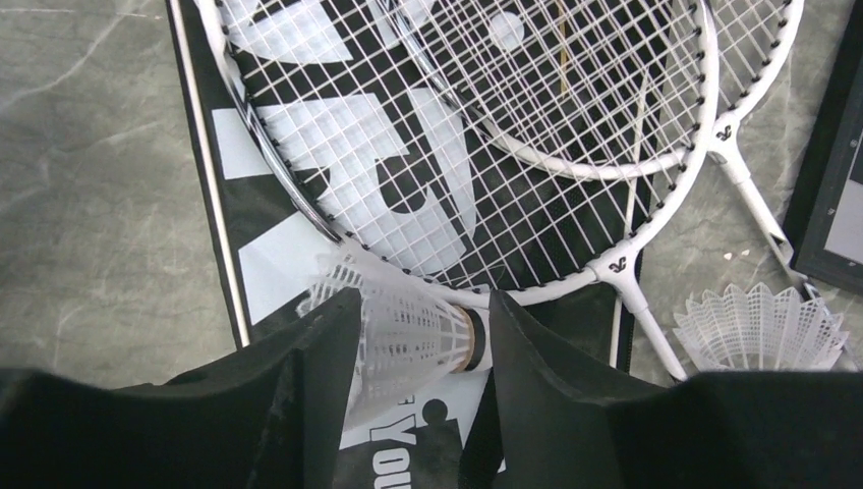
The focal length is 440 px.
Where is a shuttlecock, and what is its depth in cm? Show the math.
Pixel: (423, 336)
Edge pixels: (366, 252), (422, 386)
Apparent size = sqrt((422 - 366)^2 + (386 - 252)^2) = 145 px
Actual size ≈ 5.8 cm
Distance from the camera = focal length * actual size / apparent size = 440 * 5.8 / 145 = 17.6 cm
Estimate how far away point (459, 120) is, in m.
0.192
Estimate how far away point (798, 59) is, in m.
0.231
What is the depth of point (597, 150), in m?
0.200
